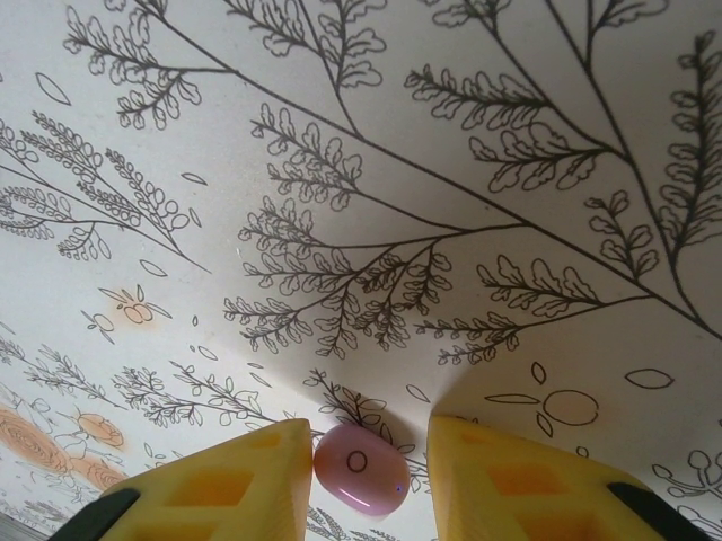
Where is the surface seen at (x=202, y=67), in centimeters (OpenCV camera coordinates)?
(-2.4, -3.0, 6.6)

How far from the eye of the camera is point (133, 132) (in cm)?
7.6

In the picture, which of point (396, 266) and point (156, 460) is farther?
point (156, 460)

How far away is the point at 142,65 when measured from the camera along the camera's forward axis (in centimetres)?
6.9

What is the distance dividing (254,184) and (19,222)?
67 millimetres

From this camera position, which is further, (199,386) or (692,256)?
(199,386)

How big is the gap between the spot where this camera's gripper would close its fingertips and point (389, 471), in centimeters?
0.9

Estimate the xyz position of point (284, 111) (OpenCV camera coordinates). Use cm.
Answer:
(-1.2, -2.4, 6.5)

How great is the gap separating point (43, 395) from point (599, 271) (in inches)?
6.70

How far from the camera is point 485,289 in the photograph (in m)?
0.07

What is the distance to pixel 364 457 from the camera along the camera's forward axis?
93mm

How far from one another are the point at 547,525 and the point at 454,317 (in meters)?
0.03

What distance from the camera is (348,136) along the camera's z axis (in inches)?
2.52

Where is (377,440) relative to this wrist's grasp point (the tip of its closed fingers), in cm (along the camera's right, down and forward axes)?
(0.2, 0.2, 0.3)

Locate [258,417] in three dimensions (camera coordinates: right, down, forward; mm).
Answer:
(-27, 37, 111)

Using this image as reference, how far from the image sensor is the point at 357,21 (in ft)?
0.18

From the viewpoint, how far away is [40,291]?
0.11 metres

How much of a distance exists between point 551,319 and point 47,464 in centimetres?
21.1

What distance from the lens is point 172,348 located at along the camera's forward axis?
4.23 inches

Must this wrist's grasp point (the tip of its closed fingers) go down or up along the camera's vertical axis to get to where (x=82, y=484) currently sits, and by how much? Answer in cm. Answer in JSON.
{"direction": "down", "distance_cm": 5.3}

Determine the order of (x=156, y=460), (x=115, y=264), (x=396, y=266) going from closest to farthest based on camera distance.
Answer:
(x=396, y=266) → (x=115, y=264) → (x=156, y=460)

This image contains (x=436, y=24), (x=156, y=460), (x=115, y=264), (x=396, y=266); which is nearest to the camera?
(x=436, y=24)

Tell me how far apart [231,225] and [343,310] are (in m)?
0.03

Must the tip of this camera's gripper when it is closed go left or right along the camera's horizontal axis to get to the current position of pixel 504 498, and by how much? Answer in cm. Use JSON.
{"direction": "right", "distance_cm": 1.8}

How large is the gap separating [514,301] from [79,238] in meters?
0.09

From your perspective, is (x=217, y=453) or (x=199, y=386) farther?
(x=199, y=386)

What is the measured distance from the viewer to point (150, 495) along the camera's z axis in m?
0.06
